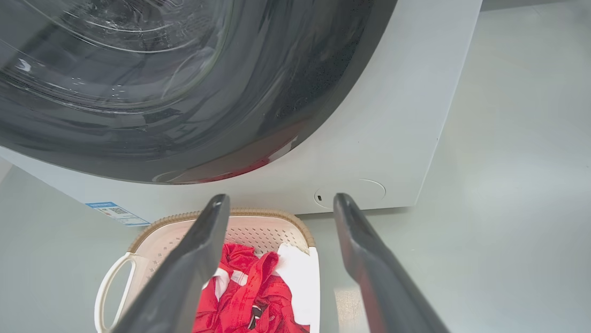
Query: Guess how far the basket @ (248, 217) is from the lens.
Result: The camera's distance to the basket @ (248, 217) comes out to 369 millimetres.
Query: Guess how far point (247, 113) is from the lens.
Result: The camera's distance to point (247, 113) comes out to 267 millimetres.
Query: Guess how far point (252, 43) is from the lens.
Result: The camera's distance to point (252, 43) comes out to 231 millimetres.
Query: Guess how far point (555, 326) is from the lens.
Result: The camera's distance to point (555, 326) comes out to 330 millimetres.
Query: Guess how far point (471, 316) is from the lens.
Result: The camera's distance to point (471, 316) comes out to 361 millimetres.
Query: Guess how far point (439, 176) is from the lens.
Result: The camera's distance to point (439, 176) comes out to 522 millimetres.
